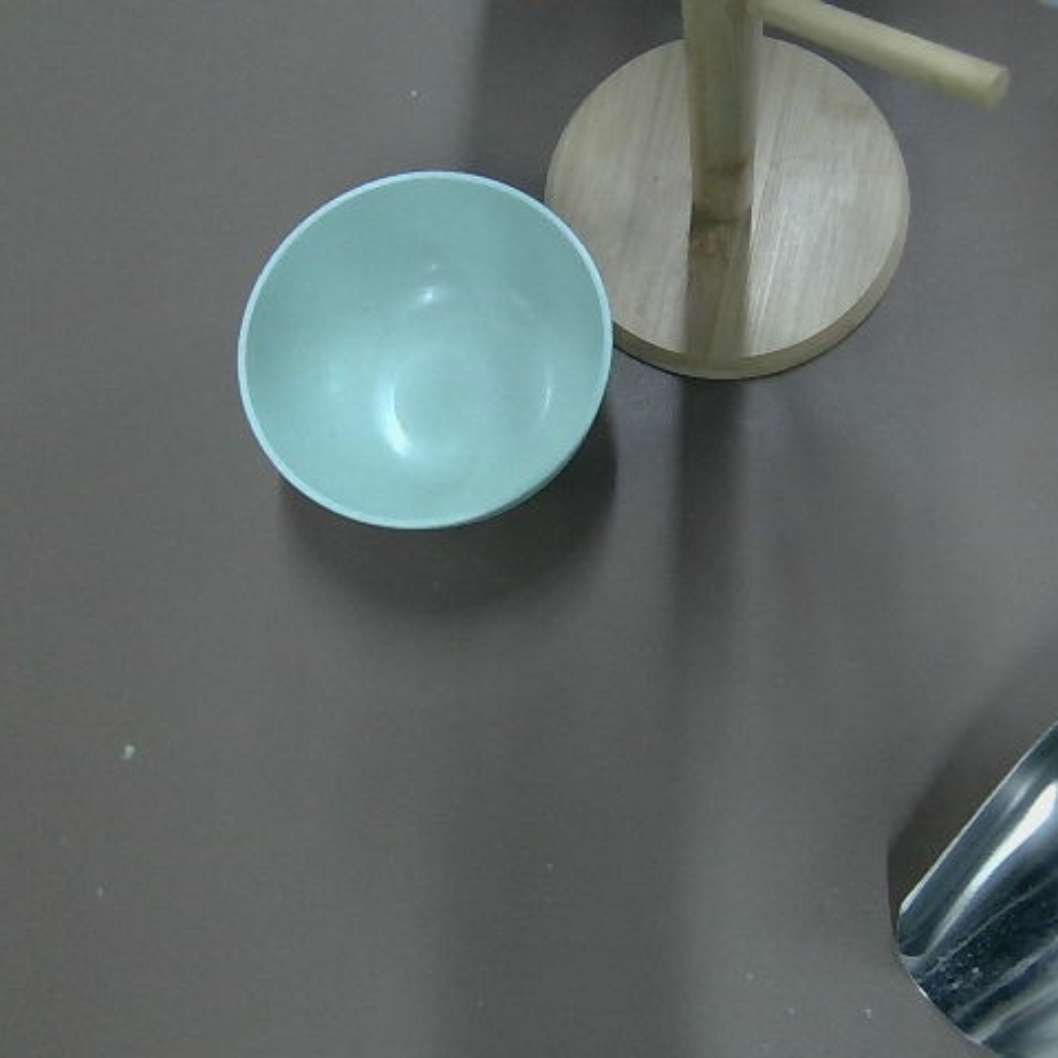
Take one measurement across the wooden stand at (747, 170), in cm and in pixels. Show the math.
Real size ≈ 14.6 cm
Edges: (603, 84), (898, 260)
Size in pixels = sqrt((898 - 603)^2 + (260 - 84)^2) = 344 px
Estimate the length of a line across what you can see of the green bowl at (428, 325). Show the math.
Real size ≈ 13.3 cm
Edges: (239, 350), (609, 350)
Size in pixels = 609 - 239 = 370 px
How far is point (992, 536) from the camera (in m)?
0.399
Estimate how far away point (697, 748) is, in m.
0.388
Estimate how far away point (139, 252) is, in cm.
44.0
